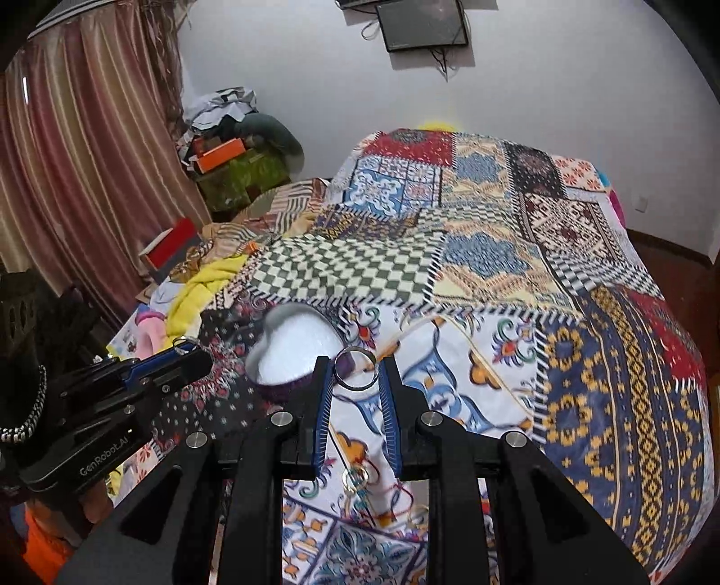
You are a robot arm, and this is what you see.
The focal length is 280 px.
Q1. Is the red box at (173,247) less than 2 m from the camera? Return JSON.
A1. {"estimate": true}

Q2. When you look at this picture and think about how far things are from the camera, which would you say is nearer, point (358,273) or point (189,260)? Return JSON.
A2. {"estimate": "point (358,273)"}

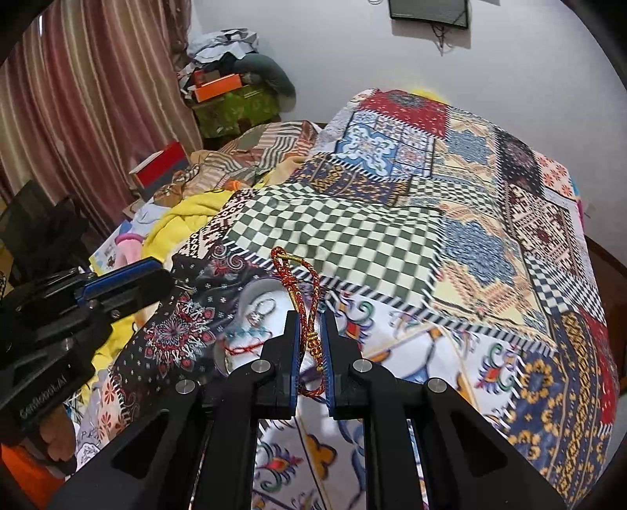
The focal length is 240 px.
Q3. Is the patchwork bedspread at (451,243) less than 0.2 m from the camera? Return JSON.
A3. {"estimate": false}

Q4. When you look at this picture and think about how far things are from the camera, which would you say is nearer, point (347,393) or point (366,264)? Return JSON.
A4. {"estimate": "point (347,393)"}

